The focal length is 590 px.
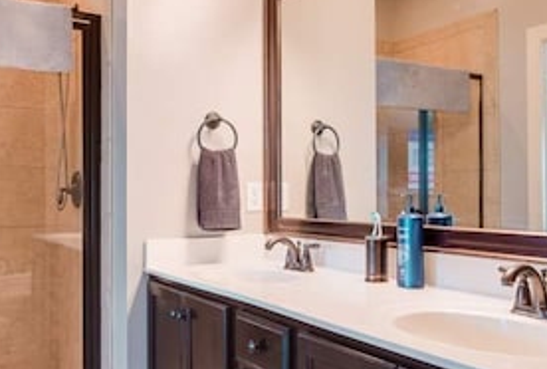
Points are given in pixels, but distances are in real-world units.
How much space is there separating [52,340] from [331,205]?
158 cm

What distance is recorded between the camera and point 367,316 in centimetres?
132

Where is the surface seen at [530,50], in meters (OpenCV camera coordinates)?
(0.67, -0.35, 1.52)

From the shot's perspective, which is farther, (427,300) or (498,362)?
(427,300)

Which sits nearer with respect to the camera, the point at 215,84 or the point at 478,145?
the point at 478,145

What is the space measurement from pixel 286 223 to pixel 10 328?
4.89ft

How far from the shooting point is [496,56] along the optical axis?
1604mm

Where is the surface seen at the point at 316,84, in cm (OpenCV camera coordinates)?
(17, -39, 229)

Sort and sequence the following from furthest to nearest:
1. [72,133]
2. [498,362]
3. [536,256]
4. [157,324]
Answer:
[72,133] > [157,324] > [536,256] > [498,362]

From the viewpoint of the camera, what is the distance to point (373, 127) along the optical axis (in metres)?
2.05

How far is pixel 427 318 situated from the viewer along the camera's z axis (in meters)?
1.41

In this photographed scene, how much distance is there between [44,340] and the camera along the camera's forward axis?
2856 millimetres

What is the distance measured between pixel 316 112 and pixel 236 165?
39 centimetres

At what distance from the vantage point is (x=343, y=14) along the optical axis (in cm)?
215

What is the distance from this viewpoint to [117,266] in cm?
223

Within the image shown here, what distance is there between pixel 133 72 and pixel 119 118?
179 mm

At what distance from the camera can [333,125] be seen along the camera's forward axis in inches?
87.6

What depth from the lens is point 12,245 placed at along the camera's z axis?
112 inches

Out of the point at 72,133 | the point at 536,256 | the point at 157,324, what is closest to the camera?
the point at 536,256

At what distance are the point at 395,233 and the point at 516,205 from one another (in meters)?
0.46

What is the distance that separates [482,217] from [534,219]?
0.52ft

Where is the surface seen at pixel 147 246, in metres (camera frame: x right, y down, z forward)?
(-0.47, 0.24, 2.22)

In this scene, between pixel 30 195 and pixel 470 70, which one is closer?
pixel 470 70
